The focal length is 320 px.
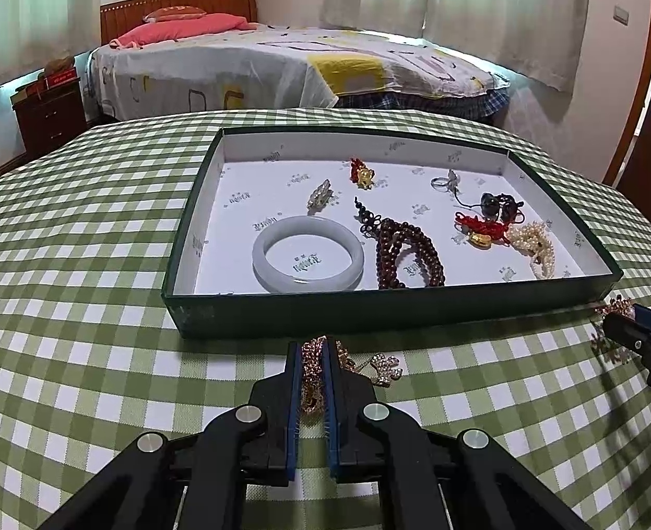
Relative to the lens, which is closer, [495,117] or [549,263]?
[549,263]

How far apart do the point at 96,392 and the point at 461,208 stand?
308mm

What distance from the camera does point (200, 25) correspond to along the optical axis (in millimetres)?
1509

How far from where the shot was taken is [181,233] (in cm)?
16.6

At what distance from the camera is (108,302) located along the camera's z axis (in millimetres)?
164

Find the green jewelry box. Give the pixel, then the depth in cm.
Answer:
(361,311), 15.2 cm

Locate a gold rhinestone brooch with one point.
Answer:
[312,376]

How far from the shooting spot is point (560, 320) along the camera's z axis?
187mm

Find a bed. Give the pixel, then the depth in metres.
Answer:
(283, 62), 0.527 metres

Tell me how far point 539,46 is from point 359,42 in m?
0.960

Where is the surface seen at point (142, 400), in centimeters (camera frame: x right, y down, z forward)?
(-8.8, 6.5, 12.6)

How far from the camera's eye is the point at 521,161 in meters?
0.308

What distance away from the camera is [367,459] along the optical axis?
2.56 inches

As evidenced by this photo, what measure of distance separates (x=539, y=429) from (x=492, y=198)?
0.209 metres

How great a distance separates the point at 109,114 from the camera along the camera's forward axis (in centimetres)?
134.2

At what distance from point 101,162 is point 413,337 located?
37.8 cm

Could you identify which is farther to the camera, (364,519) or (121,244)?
(121,244)

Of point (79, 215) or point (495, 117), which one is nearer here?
point (79, 215)

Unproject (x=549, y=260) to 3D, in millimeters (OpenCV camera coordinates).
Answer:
(186, -5, 218)

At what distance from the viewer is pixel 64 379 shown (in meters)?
0.122

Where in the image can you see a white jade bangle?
[309, 253]
